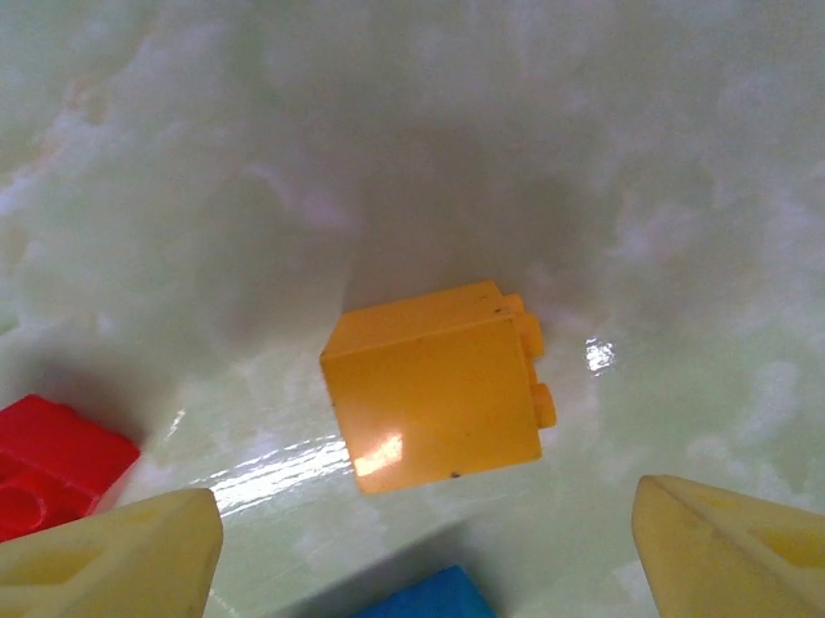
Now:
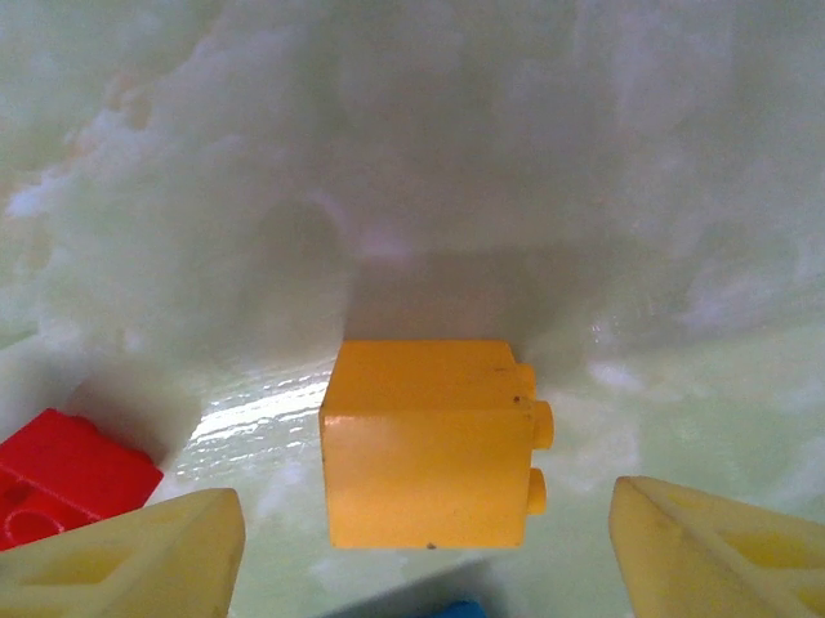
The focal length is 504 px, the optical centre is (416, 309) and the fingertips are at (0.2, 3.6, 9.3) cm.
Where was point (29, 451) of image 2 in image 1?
[11, 427]
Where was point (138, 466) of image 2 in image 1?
[117, 446]
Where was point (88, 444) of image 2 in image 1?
[68, 425]
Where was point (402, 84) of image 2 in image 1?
[322, 60]
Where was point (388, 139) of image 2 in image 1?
[316, 111]
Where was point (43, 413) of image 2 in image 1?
[25, 399]
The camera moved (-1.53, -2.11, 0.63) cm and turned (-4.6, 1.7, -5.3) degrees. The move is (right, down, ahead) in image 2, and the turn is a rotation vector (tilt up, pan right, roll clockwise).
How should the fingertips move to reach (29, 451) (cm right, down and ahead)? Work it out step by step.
In image 1: (11, 427)
Lens distortion: small
Without the rotation = (11, 427) rotated by (4.6, -1.7, 5.3) degrees = (-16, 349)
Parallax in y = 349 - 451 = -102 px
Pixels from centre = 349 - 309 = 40 px
Depth = (focal length * move down - pixels from centre * move ahead) / parallax = (504 * (-2.11) - 40 * 0.63) / (-102) = (-1063.44 - 25.2) / (-102) = -1088.64 / (-102) = 10.7 cm
Right of the camera = (x - centre x) * depth / focal length = (29 - 416) * 10.7 / 504 = -8.2 cm
Down from the camera = (y - centre y) * depth / focal length = (451 - 309) * 10.7 / 504 = 3.0 cm
From the fingertips = (right, down, depth) - fingertips = (-8.2, 3.0, 10.7) - (0.2, 3.6, 9.3) = (-8.4, -0.6, 1.4) cm
Would closing now pinch that exact spot? no
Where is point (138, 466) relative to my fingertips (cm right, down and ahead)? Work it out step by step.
In image 1: (117, 446)
Lens distortion: small
Without the rotation = (117, 446) rotated by (4.6, -1.7, 5.3) degrees = (92, 377)
Parallax in y = 377 - 466 = -89 px
Pixels from centre = 377 - 309 = 68 px
Depth = (focal length * move down - pixels from centre * move ahead) / parallax = (504 * (-2.11) - 68 * 0.63) / (-89) = (-1063.44 - 42.84) / (-89) = -1106.28 / (-89) = 12.4 cm
Right of the camera = (x - centre x) * depth / focal length = (138 - 416) * 12.4 / 504 = -6.8 cm
Down from the camera = (y - centre y) * depth / focal length = (466 - 309) * 12.4 / 504 = 3.9 cm
From the fingertips = (right, down, depth) - fingertips = (-6.8, 3.9, 12.4) - (0.2, 3.6, 9.3) = (-7.0, 0.3, 3.1) cm
Would closing now pinch that exact spot? no
